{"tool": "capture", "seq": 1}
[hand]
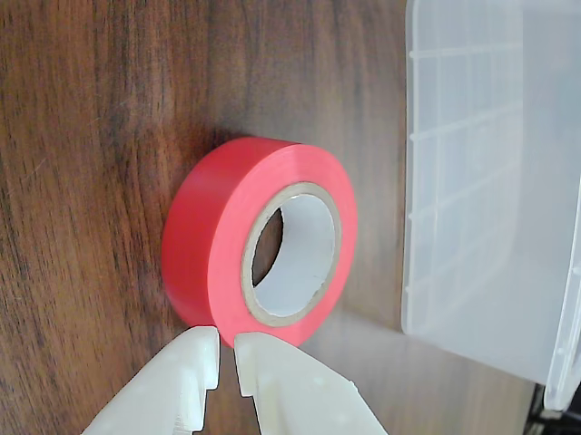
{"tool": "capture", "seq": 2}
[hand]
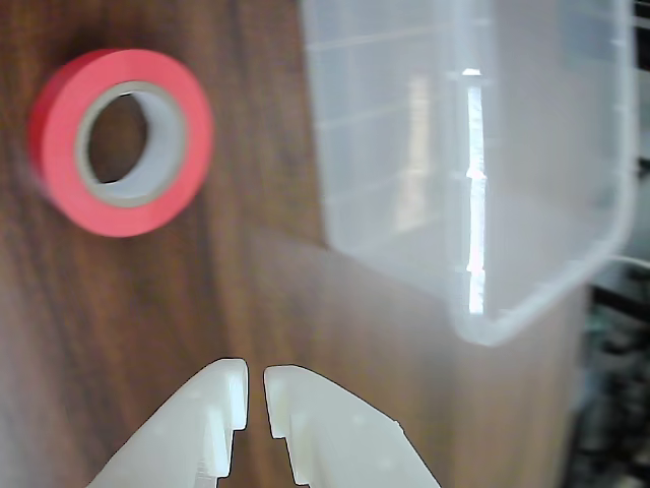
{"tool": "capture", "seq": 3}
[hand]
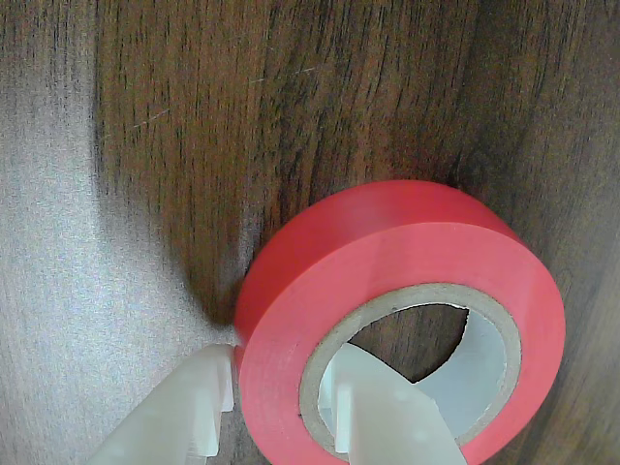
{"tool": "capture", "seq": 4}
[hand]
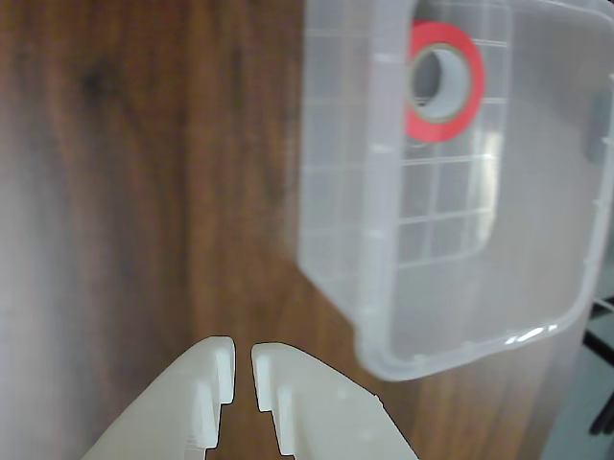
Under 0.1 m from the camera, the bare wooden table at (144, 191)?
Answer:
No.
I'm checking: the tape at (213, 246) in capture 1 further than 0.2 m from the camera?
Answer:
No.
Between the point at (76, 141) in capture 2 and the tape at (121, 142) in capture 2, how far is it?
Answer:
Approx. 0.032 m.
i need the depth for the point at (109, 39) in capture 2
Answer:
Approx. 0.142 m.
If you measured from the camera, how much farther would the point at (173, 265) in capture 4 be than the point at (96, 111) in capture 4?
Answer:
Approx. 0.042 m.
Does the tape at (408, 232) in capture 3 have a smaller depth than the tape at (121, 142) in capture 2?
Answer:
Yes.
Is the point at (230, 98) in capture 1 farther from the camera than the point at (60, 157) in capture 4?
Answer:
No.
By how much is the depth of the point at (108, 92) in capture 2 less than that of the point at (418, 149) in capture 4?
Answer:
0.130 m.
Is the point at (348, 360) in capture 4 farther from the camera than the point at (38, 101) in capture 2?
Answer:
Yes.
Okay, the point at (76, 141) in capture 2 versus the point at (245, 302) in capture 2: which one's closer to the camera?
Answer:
The point at (76, 141) in capture 2.
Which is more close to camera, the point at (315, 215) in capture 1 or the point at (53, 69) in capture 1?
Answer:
The point at (53, 69) in capture 1.
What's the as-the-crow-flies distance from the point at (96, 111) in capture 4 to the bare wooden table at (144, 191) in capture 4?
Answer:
Approx. 0.048 m.
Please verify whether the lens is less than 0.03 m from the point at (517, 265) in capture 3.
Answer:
No.
